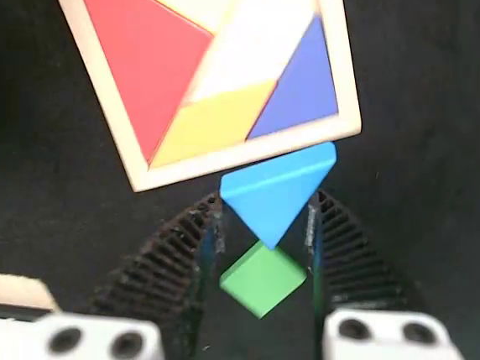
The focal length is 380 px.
- What is the direct line distance between the red triangle at (139, 58) and the green square at (263, 278) (centimetres)? Format: JSON
- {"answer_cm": 14}
- Quick one: depth of the red triangle (centimetres)? Format: JSON
- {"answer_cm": 18}
- If I'm looking through this camera, how far away is the green square (centimetres)? Format: JSON
- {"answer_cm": 22}
- Is the green square more than 2 cm in width? Format: JSON
- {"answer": true}
